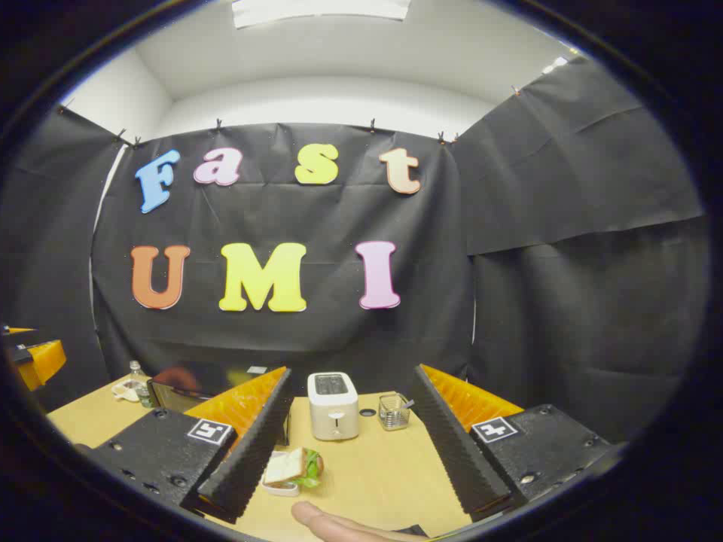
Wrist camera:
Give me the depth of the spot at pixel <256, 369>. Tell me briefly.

Looks like 60.8 cm.

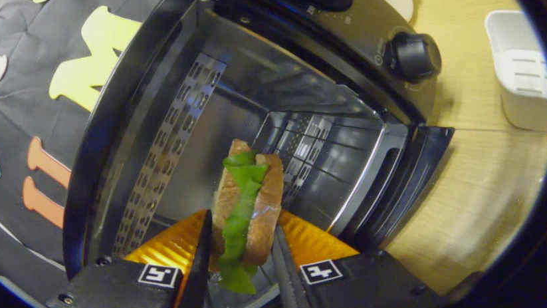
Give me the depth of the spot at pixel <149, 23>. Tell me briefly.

Looks like 5.6 cm.

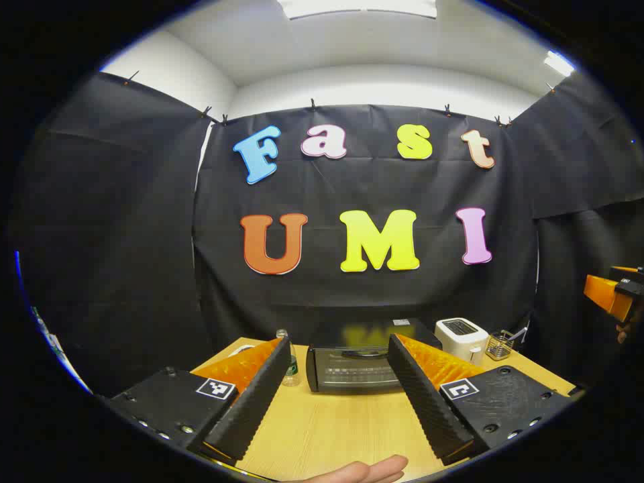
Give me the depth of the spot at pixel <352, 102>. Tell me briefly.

Looks like 101.8 cm.

